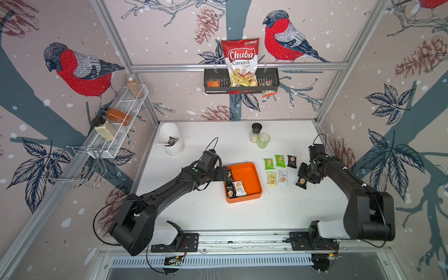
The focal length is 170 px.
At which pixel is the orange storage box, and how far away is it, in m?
(241, 182), 0.902 m
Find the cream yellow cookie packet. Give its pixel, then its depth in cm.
(272, 182), 91.4 cm
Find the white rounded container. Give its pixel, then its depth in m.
(169, 133), 1.028 m
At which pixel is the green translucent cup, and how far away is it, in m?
(263, 138), 1.072 m
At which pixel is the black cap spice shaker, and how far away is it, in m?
(256, 127), 1.031 m
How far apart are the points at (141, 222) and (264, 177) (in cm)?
67.4
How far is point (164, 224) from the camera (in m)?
0.610
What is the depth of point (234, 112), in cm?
123.3
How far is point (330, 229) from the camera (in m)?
0.582
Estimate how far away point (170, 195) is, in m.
0.646
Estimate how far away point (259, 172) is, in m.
0.969
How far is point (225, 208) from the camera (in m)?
0.852
